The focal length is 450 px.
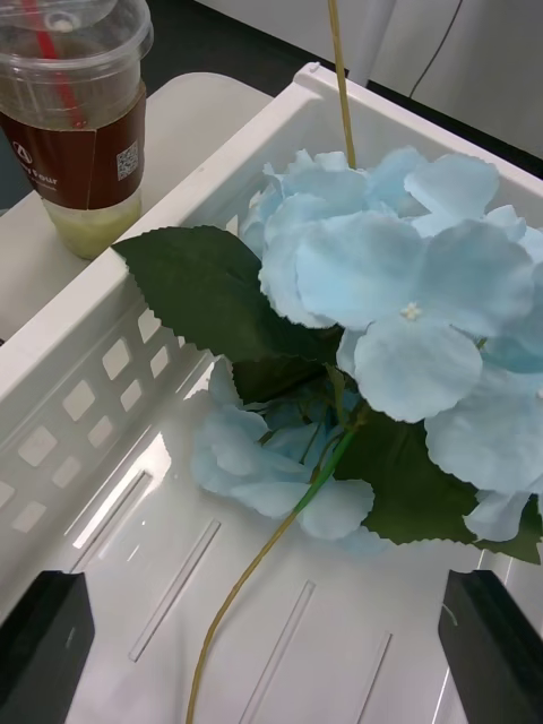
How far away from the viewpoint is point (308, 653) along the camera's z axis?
223 millimetres

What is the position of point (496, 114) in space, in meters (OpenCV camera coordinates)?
(0.837, -0.915, 1.619)

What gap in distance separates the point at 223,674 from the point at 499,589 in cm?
17.1

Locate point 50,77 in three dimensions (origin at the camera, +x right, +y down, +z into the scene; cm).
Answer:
(-9.7, -12.6, 19.4)

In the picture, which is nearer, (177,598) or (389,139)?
(177,598)

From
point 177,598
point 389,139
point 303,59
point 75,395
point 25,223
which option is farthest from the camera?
point 303,59

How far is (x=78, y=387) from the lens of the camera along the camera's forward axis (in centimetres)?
20.6

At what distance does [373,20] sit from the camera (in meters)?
1.538

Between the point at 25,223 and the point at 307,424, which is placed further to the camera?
the point at 25,223

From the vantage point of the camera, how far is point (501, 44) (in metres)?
1.435

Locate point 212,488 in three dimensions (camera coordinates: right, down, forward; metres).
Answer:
(-0.030, 0.066, 0.231)

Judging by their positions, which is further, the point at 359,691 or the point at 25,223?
the point at 25,223

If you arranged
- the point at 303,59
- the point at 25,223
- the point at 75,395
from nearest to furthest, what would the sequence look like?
the point at 75,395 → the point at 25,223 → the point at 303,59

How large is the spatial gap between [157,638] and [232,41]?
2042 millimetres

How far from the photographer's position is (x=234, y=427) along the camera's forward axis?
0.761ft

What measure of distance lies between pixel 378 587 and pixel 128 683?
0.441ft

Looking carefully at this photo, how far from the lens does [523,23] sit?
1.369 m

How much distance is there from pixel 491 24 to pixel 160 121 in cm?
154.9

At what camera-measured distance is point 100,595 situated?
0.219 metres

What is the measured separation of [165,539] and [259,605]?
2.36 inches

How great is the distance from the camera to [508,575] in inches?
9.98

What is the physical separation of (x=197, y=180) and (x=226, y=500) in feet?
0.562

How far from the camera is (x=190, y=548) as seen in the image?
0.773 feet
